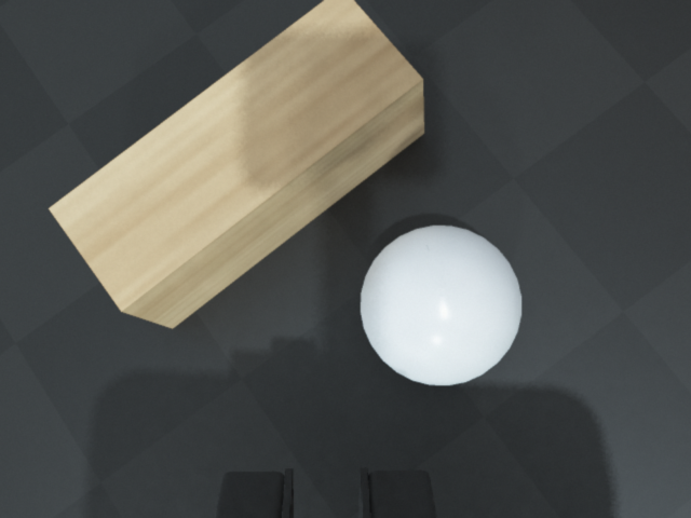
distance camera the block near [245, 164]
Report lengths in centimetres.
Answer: 18.6 cm
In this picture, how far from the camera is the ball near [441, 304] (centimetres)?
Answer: 17.1 cm
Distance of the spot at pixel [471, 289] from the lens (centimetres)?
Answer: 17.2 cm
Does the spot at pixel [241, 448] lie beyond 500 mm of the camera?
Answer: no
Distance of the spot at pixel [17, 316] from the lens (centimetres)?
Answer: 22.3 cm
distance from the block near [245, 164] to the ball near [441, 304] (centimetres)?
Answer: 5.8 cm
